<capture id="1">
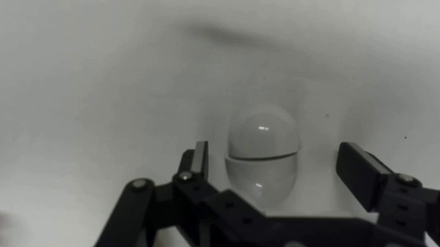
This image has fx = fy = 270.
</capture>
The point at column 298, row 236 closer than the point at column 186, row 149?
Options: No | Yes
Yes
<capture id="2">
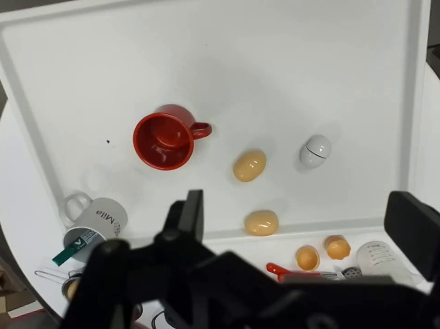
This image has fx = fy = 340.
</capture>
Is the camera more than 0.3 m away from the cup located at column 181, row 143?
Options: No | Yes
Yes
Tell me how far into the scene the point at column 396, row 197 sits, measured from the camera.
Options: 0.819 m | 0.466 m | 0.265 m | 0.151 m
0.151 m
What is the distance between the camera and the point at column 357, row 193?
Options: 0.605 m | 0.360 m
0.605 m
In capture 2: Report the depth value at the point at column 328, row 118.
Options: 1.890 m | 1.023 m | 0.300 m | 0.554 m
0.554 m
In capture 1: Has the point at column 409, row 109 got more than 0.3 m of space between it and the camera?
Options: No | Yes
No
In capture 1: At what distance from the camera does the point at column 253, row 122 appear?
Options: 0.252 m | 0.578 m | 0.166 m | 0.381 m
0.166 m
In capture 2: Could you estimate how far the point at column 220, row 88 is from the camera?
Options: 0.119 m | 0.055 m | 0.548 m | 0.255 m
0.548 m
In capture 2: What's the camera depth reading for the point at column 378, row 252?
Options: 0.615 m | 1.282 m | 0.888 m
0.615 m
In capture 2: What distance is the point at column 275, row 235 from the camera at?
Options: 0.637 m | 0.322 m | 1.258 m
0.637 m
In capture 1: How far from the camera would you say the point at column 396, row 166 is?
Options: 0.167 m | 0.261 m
0.167 m
